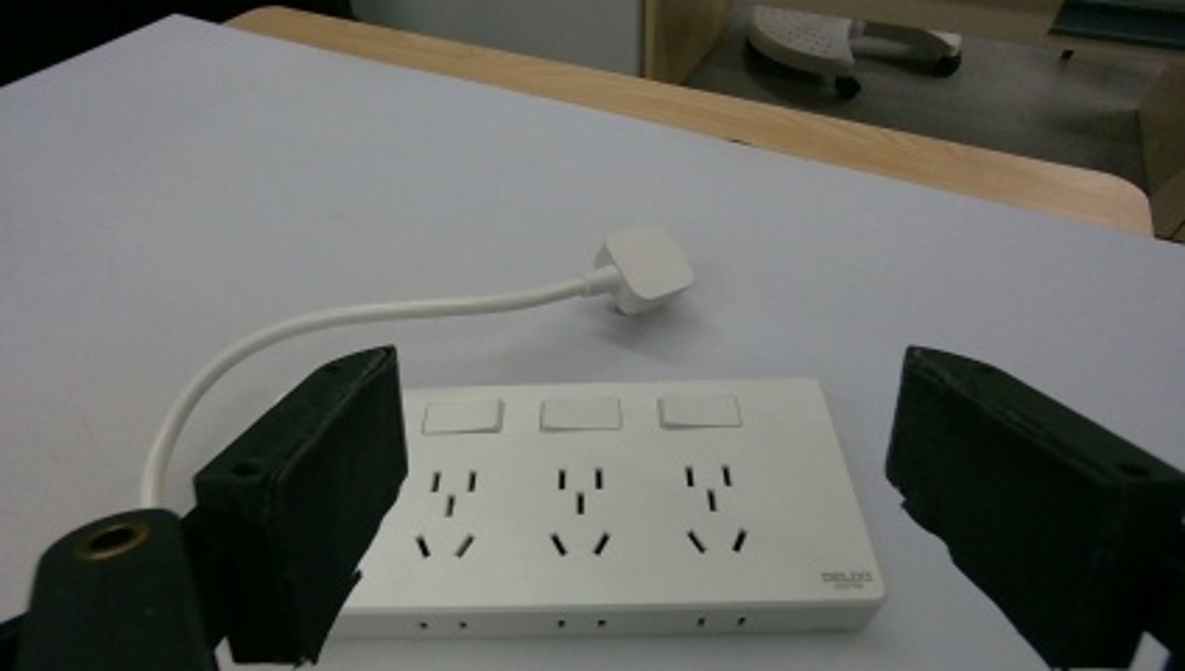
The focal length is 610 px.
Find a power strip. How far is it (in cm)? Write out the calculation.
Location: (619, 510)
Edge pixels: (607, 385), (610, 631)
Apparent span = √((610 − 607)² + (631 − 385)²) = 246 px
Real span ≈ 8.5 cm
Depth = focal length × real span / apparent span = 610 × 8.5 / 246 = 21.1 cm
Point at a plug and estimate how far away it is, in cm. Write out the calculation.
Location: (644, 253)
Edge pixels: (625, 230), (662, 302)
Apparent span = √((662 − 625)² + (302 − 230)²) = 81 px
Real span ≈ 3.8 cm
Depth = focal length × real span / apparent span = 610 × 3.8 / 81 = 28.6 cm
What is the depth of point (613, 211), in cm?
34.9
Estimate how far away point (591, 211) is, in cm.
35.0
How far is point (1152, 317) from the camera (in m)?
0.283
